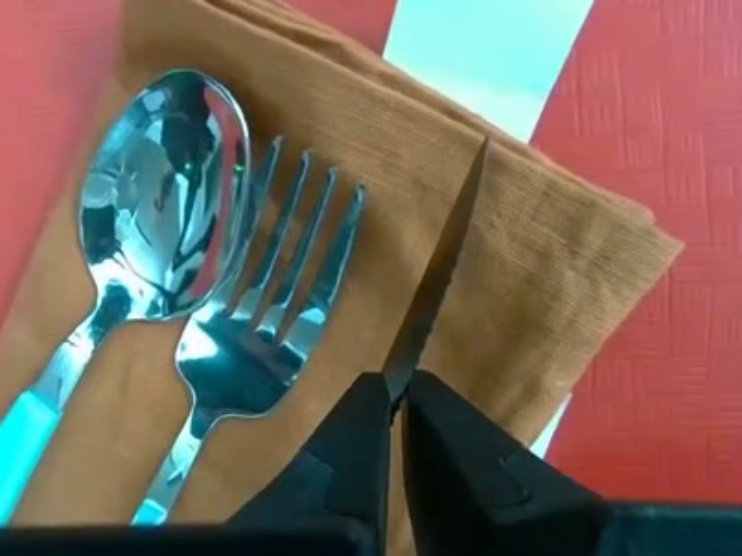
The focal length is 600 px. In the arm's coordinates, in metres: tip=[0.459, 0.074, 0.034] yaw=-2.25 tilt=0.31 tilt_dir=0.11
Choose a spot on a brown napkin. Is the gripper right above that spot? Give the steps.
Brown napkin: pixel (369, 301)
Going straight down, the gripper lands at: (406, 354)
Gap right in the image ≈ -0.006 m
Gap up in the image ≈ 0.014 m
Image right, in the arm's axes = (cos(yaw), sin(yaw)) = (cos(-2.25), sin(-2.25)) = (-0.628, -0.778)
Image up, in the arm's axes = (-sin(yaw), cos(yaw)) = (0.778, -0.628)
Move = gap right * image right + gap up * image up = -0.006 * (-0.628, -0.778) + 0.014 * (0.778, -0.628) = (0.015, -0.004) m
Target = tip + move = (0.459, 0.074) + (0.015, -0.004) = (0.474, 0.070) m
Distance to move = sqrt(0.015^2 + (-0.004)^2) = 0.016 m
Lined up (within 0.02 m)? 0.016 < 0.02, so yes
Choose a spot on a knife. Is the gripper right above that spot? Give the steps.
Knife: pixel (439, 273)
Going straight down, the gripper lands at: (406, 354)
Gap right in the image ≈ 0.008 m
Gap up in the image ≈ 0.020 m
Image right, in the arm's axes = (cos(yaw), sin(yaw)) = (cos(-2.25), sin(-2.25)) = (-0.628, -0.778)
Image up, in the arm's axes = (-sin(yaw), cos(yaw)) = (0.778, -0.628)
Move = gap right * image right + gap up * image up = 0.008 * (-0.628, -0.778) + 0.020 * (0.778, -0.628) = (0.011, -0.019) m
Target = tip + move = (0.459, 0.074) + (0.011, -0.019) = (0.470, 0.055) m
Distance to move = sqrt(0.011^2 + (-0.019)^2) = 0.022 m
Lined up (within 0.02 m)? 0.022 >= 0.02, so no
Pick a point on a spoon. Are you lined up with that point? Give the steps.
Spoon: pixel (146, 162)
Going straight down, the gripper lands at: (406, 354)
Gap right in the image ≈ -0.055 m
Gap up in the image ≈ 0.042 m
Image right, in the arm's axes = (cos(yaw), sin(yaw)) = (cos(-2.25), sin(-2.25)) = (-0.628, -0.778)
Image up, in the arm's axes = (-sin(yaw), cos(yaw)) = (0.778, -0.628)
Move = gap right * image right + gap up * image up = -0.055 * (-0.628, -0.778) + 0.042 * (0.778, -0.628) = (0.067, 0.016) m
Target = tip + move = (0.459, 0.074) + (0.067, 0.016) = (0.526, 0.090) m
Distance to move = sqrt(0.067^2 + 0.016^2) = 0.069 m
Lined up (within 0.02 m)? 0.069 >= 0.02, so no
